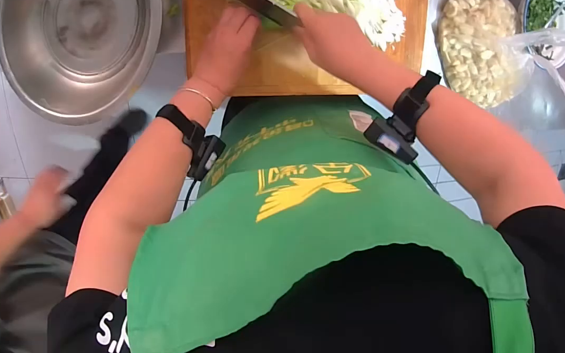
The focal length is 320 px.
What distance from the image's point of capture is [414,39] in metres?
0.518

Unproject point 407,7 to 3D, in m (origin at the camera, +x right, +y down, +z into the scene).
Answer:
(0.222, -0.297, 0.488)

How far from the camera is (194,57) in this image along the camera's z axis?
492mm

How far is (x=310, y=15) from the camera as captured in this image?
391 millimetres

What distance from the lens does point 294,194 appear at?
8.89 inches

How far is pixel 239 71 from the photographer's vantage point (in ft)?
1.470

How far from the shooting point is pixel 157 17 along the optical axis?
402 mm

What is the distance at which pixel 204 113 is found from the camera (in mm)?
428

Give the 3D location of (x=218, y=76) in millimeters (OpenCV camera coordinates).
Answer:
(-94, -142, 445)

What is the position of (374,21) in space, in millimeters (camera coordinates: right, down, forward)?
(156, -262, 490)

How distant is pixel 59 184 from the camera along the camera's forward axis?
632 mm

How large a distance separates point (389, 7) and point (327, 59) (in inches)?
8.07

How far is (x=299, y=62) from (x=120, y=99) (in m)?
0.312

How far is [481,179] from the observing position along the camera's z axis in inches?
11.69
